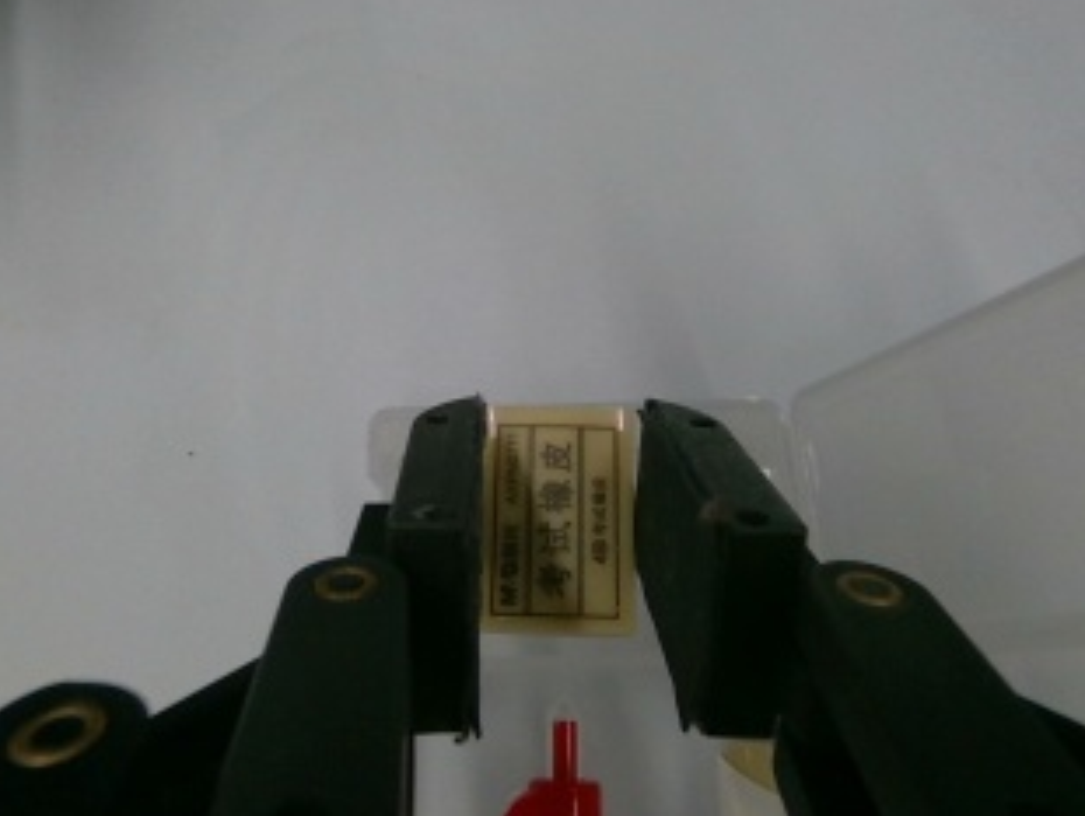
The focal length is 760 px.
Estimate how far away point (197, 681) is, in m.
0.137
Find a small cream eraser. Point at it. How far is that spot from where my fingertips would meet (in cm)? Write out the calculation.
Where the fingertips would meet: pixel (545, 450), depth ≈ 11.2 cm
Small cream eraser: pixel (561, 450), depth ≈ 9.7 cm
Forward = object depth - fingertip depth = 9.7 - 11.2 = -1.5 cm
Right of the fingertips ≈ 0.1 cm
Down from the fingertips ≈ -0.1 cm
Straight-line distance = sqrt(forward^2 + right^2 + down^2) = sqrt((-1.5)^2 + 0.1^2 + (-0.1)^2) = 1.5 cm
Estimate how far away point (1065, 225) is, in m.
0.167
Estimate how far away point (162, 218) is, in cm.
17.4
